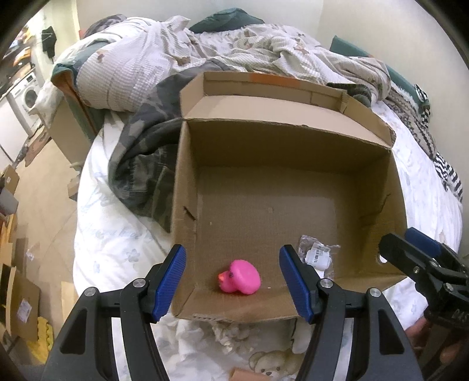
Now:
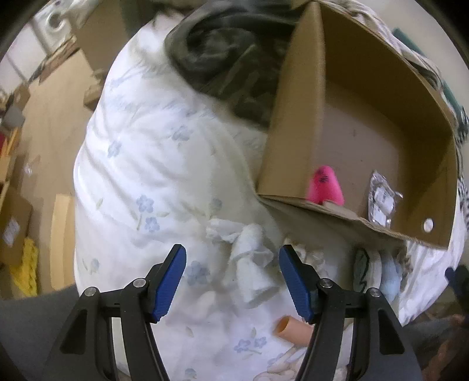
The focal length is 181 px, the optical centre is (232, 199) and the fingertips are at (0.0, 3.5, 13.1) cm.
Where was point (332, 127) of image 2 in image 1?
[247, 215]
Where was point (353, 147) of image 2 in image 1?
[272, 225]
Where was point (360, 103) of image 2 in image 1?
[279, 174]
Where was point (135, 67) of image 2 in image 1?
[95, 192]
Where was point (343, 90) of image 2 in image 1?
[261, 169]
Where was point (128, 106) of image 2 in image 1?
[97, 233]
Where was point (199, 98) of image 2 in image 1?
[140, 222]
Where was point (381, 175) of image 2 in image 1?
[310, 237]
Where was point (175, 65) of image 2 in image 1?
[118, 198]
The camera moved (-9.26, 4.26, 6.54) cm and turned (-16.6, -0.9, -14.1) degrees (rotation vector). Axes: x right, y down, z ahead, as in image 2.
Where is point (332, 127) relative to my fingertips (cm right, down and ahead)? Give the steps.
In image 1: (247, 215)
Lens distortion: too large to triangulate
Estimated depth ≈ 17.9 cm
Right of the camera ≈ 11.9 cm
Down from the camera ≈ -8.6 cm
From the fingertips = (right, down, depth) - fingertips = (11.9, -8.6, 17.9) - (0.0, 3.5, 13.1) = (11.9, -12.1, 4.8) cm
Between the fingers? no
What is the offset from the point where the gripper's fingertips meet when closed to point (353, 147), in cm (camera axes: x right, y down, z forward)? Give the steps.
In image 1: (272, 225)
Lens distortion: too large to triangulate
Estimated depth ≈ 18.2 cm
Right of the camera ≈ 15.0 cm
Down from the camera ≈ -6.4 cm
From the fingertips = (right, down, depth) - fingertips = (15.0, -6.4, 18.2) - (0.0, 3.5, 13.1) = (15.0, -9.9, 5.1) cm
Between the fingers? no
